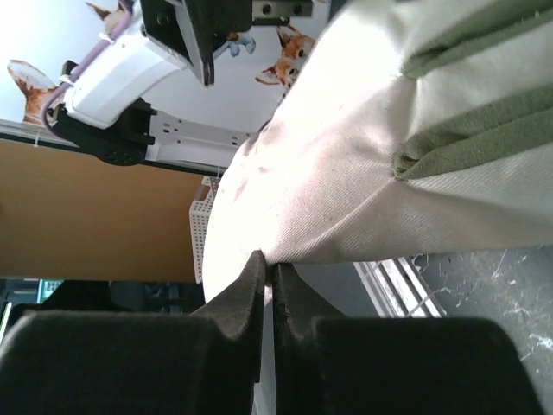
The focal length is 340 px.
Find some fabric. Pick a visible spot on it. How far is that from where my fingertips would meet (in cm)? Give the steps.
Where the fingertips would meet: at (271, 256), depth: about 14.9 cm
Fabric: at (510, 125), depth: about 9.1 cm
Forward = object depth - fingertip depth = 9.1 - 14.9 = -5.8 cm
Right of the fingertips: about 6.6 cm
Down from the fingertips: about -4.3 cm
Straight-line distance = sqrt(forward^2 + right^2 + down^2) = sqrt((-5.8)^2 + 6.6^2 + (-4.3)^2) = 9.8 cm
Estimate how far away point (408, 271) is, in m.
0.481
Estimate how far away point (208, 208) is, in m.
1.162
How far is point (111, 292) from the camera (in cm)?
261.2
